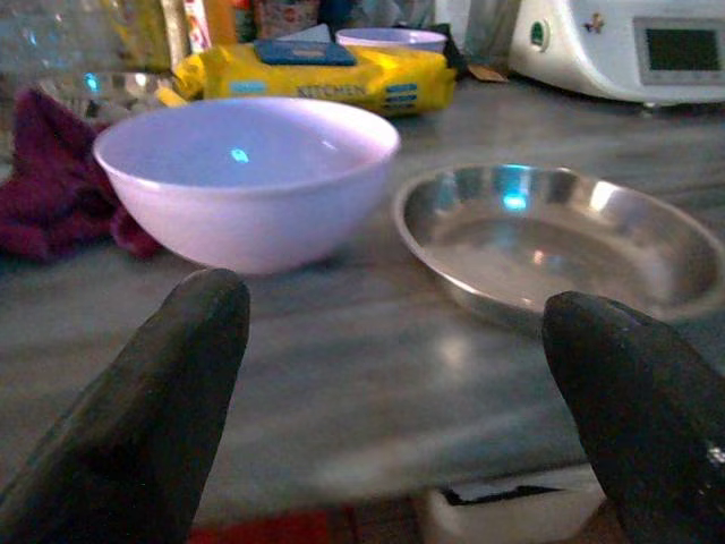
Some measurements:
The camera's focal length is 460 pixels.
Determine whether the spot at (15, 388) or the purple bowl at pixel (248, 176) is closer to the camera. spot at (15, 388)
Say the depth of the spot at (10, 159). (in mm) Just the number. 293
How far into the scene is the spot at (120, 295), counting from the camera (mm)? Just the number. 219
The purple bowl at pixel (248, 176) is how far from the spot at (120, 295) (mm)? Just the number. 99
